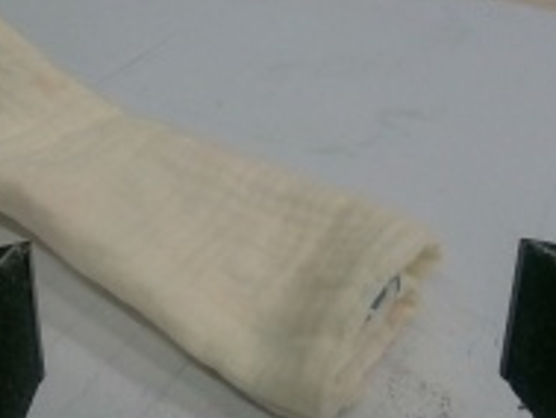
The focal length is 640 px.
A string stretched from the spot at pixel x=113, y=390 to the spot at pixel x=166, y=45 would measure 8.6 in.
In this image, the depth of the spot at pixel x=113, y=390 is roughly 7.1 in.
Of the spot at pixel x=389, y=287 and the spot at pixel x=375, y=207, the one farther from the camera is the spot at pixel x=375, y=207.
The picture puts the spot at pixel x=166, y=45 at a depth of 13.6 in.
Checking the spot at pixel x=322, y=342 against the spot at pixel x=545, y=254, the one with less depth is the spot at pixel x=545, y=254.
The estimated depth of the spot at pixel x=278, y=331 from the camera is 7.1 in.
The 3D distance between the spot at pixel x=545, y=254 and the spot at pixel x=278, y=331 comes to 3.8 in.
